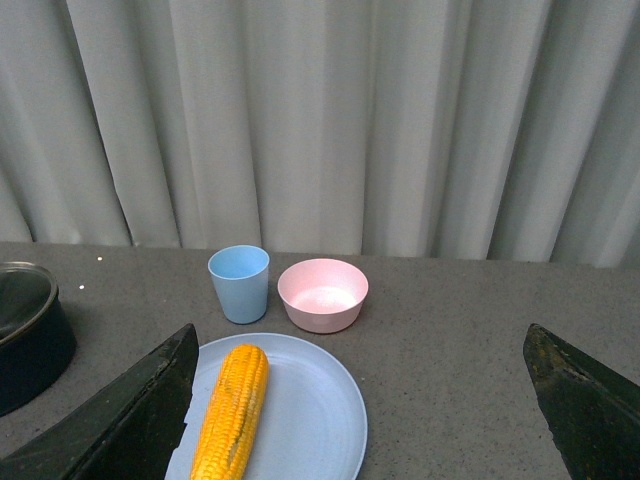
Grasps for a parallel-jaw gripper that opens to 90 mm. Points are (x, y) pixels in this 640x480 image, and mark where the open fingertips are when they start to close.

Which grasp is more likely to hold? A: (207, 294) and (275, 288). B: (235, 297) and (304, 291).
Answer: A

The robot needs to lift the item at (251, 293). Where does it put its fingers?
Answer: [[208, 295], [274, 290]]

